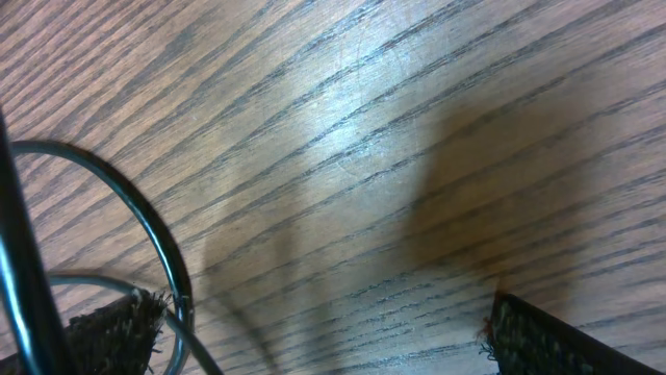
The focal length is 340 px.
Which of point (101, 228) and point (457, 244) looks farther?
point (101, 228)

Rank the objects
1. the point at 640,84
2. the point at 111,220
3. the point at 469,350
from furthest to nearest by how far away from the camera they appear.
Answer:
the point at 111,220, the point at 469,350, the point at 640,84

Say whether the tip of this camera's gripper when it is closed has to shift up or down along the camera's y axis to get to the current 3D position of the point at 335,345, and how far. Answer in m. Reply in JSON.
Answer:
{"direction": "down", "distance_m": 0.019}

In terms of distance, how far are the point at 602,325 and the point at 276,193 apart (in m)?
0.10

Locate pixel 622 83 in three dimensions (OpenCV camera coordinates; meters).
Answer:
(0.070, -0.024, 0.080)

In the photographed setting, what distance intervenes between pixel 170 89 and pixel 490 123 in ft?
0.32

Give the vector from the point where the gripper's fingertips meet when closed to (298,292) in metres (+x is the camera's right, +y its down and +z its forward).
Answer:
(-0.011, 0.001, 0.019)

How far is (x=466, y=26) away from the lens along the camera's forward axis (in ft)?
0.28

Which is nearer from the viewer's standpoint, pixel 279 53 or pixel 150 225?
pixel 279 53

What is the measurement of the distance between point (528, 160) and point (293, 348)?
3.78 inches

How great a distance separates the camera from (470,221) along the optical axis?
3.75 inches

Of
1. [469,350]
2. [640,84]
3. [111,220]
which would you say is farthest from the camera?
[111,220]

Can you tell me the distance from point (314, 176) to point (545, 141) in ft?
0.21

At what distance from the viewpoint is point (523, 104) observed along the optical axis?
0.284 ft

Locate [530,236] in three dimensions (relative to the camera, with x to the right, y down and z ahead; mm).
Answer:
(55, 14, 92)

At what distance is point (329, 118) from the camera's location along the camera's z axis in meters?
0.10

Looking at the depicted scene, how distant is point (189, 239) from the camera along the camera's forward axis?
12.0cm

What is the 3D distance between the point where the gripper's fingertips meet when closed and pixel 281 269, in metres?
0.03

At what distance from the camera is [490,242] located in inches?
3.75

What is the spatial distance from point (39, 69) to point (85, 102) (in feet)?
0.07

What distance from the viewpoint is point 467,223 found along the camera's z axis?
3.77 inches

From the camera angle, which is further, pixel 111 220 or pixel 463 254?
pixel 111 220

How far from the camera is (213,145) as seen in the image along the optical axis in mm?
110

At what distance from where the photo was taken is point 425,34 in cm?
8.9

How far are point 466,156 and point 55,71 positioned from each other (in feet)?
0.47

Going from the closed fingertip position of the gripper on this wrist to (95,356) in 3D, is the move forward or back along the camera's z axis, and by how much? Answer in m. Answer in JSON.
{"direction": "back", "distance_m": 0.027}

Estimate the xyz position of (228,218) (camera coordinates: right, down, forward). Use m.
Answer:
(-0.034, 0.011, 0.115)
